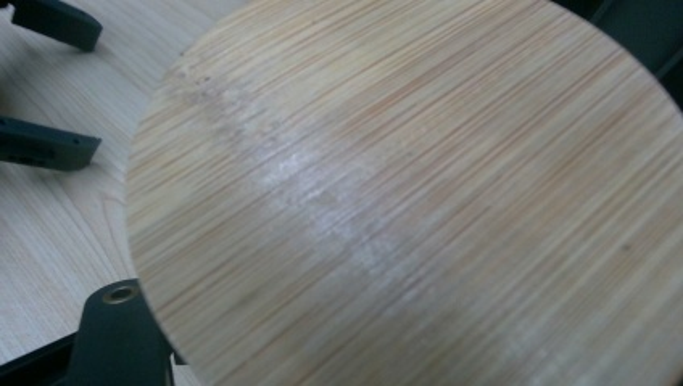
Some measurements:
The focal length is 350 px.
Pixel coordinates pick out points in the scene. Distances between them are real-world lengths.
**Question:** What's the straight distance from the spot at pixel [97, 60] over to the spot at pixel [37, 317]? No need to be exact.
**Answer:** 6 inches

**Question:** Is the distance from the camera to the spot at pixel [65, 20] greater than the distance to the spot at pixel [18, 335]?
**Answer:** yes

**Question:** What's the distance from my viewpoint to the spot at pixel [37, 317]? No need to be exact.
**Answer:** 6 inches

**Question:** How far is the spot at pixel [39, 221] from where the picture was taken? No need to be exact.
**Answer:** 6 inches

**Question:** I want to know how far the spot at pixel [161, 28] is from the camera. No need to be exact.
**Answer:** 9 inches

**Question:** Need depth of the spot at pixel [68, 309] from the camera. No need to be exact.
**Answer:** 6 inches

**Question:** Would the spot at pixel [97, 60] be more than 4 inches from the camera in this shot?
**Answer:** yes

